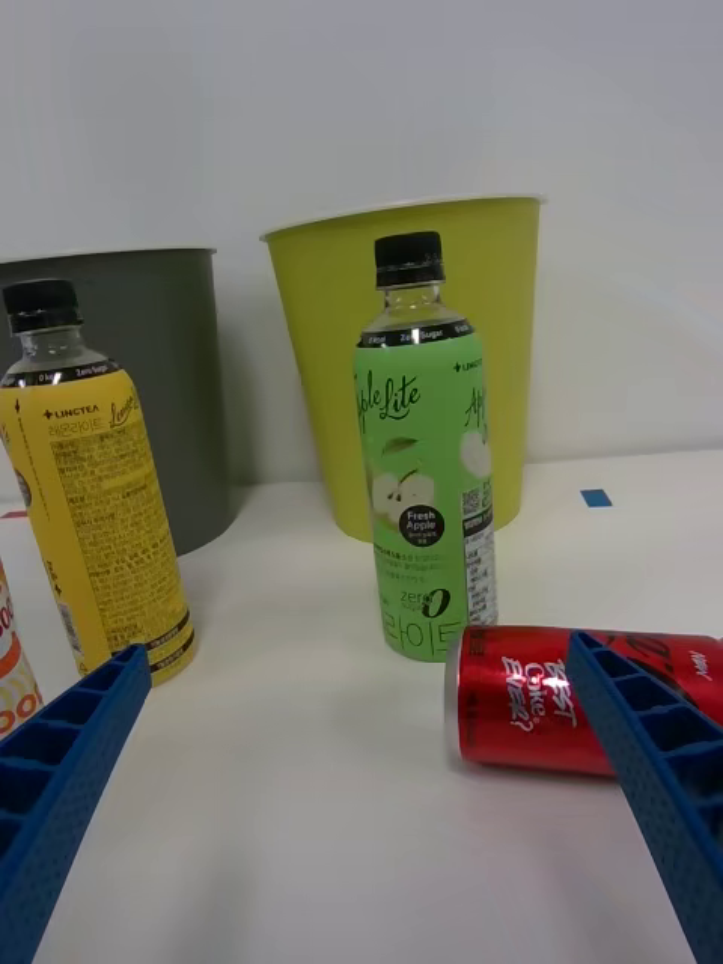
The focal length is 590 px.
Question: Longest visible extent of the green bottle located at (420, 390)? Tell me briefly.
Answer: I'd put the green bottle located at (420, 390) at 8.0 in.

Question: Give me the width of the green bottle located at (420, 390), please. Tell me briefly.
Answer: About 2.3 in across.

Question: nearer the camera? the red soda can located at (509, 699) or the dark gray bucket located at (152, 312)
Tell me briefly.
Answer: The red soda can is the nearer one.

